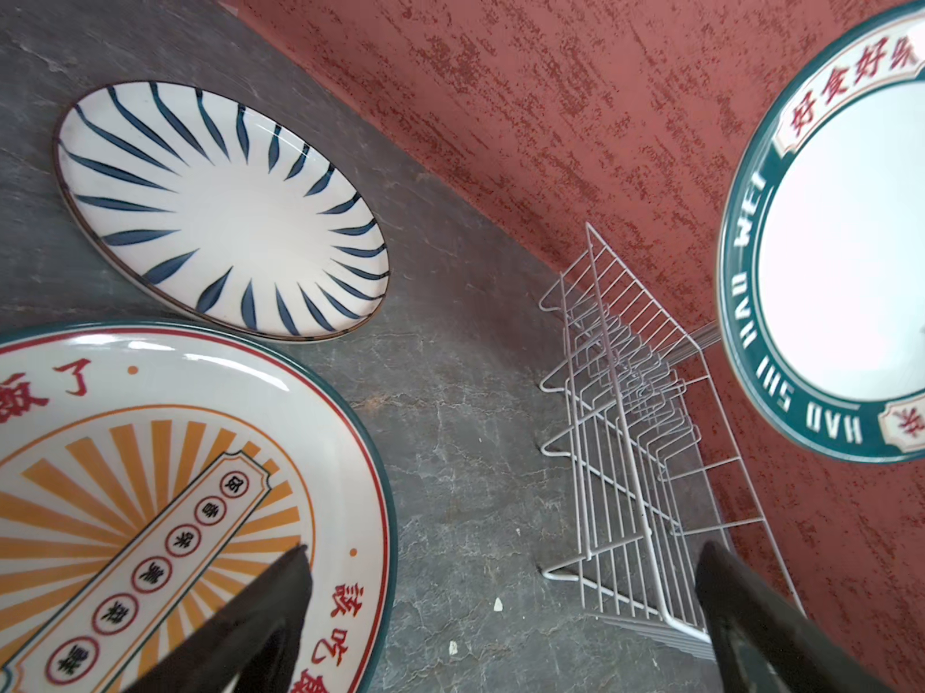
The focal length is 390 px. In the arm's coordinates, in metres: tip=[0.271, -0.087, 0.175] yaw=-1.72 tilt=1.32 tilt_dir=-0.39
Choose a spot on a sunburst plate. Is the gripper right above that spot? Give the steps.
Sunburst plate: at (133, 480)
Where the gripper would land: (245, 654)
Offset right in the picture: about -0.073 m
Offset up in the picture: about 0.051 m
Picture right, in the arm's axes = (cos(yaw), sin(yaw)) = (cos(-1.72), sin(-1.72)) = (-0.149, -0.989)
Picture up, in the arm's axes = (-sin(yaw), cos(yaw)) = (0.989, -0.149)
Move = offset right * picture right + offset up * picture up = -0.073 * (-0.149, -0.989) + 0.051 * (0.989, -0.149) = (0.061, 0.065) m
Goal = tip + move = (0.271, -0.087) + (0.061, 0.065) = (0.332, -0.022) m
Distance to move = sqrt(0.061^2 + 0.065^2) = 0.089 m
Lined up (within 0.02 m)? 0.089 >= 0.02, so no
